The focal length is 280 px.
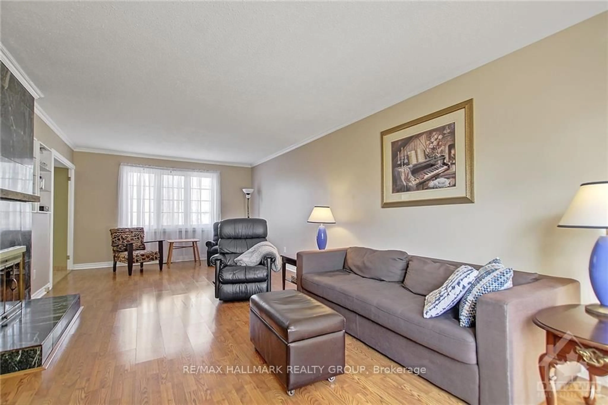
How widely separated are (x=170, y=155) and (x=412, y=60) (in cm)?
553

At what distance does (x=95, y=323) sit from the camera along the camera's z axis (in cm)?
285

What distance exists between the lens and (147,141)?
206 inches

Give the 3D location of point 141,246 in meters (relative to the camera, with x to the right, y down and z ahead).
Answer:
(-3.35, 0.91, 5.86)

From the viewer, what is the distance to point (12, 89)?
2.58 m

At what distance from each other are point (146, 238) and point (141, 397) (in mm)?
5218

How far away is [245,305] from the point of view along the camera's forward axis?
349cm

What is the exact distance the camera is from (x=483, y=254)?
8.07 feet

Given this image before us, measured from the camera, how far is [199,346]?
2.37 m

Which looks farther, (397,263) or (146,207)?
(146,207)

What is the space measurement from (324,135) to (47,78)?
338cm

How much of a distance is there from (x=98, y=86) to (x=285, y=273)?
142 inches

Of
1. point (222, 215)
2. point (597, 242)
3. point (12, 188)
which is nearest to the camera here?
point (597, 242)

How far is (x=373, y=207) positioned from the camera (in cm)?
361

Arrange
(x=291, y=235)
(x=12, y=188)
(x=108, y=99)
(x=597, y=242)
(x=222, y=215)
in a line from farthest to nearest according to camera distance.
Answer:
(x=222, y=215)
(x=291, y=235)
(x=108, y=99)
(x=12, y=188)
(x=597, y=242)

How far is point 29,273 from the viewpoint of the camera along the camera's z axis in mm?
3168

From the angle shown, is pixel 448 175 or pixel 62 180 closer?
pixel 448 175

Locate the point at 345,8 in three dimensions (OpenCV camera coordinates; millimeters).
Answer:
(269, -1251, 1831)

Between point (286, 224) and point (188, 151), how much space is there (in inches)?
102

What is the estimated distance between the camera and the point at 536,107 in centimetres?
215

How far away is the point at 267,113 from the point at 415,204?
7.21 ft

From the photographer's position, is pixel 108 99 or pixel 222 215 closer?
pixel 108 99

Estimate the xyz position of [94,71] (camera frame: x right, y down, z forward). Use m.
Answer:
(-1.94, -1.21, 2.63)
